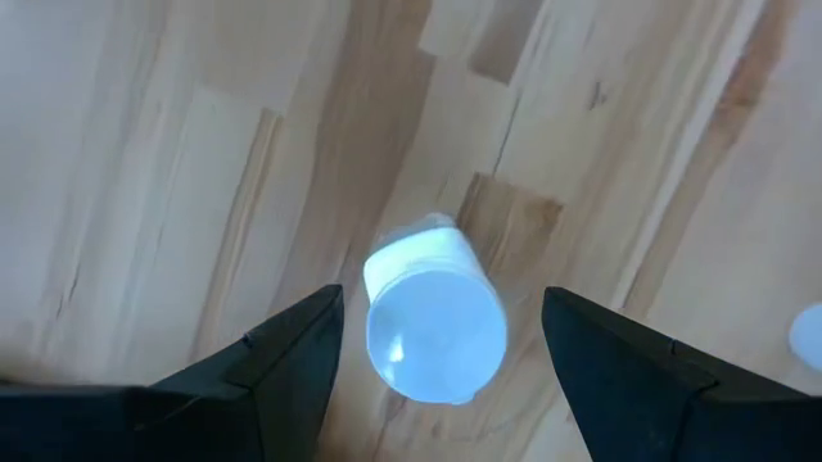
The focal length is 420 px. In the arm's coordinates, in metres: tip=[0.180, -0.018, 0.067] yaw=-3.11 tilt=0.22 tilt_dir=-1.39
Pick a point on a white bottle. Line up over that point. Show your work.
White bottle: at (434, 329)
Going straight down, the gripper lands at: (451, 300)
Offset right in the image ~ -0.004 m
Offset up in the image ~ -0.008 m
Image right, in the arm's axes = (cos(yaw), sin(yaw)) = (cos(-3.11), sin(-3.11)) = (-1.000, -0.032)
Image up, in the arm's axes = (-sin(yaw), cos(yaw)) = (0.032, -1.000)
Move = offset right * image right + offset up * image up = -0.004 * (-1.000, -0.032) + (-0.008) * (0.032, -1.000) = (0.004, 0.008) m
New position = tip + move = (0.180, -0.018) + (0.004, 0.008) = (0.184, -0.010) m
Distance to move = sqrt(0.004**2 + 0.008**2) = 0.009 m
Lined up before moving (within 0.02 m)? 0.009 < 0.02, so yes
